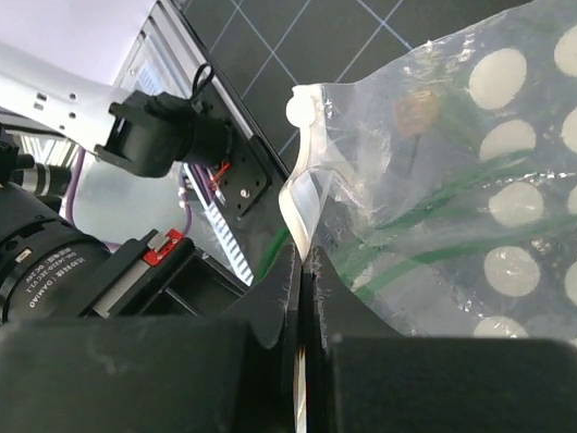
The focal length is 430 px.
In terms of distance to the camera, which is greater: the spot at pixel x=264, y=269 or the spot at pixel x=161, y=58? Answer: spot at pixel x=161, y=58
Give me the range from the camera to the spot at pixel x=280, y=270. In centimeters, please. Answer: 11.3
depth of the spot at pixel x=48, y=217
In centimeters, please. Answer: 23.9
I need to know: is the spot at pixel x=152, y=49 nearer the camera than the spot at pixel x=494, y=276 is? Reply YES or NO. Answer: NO
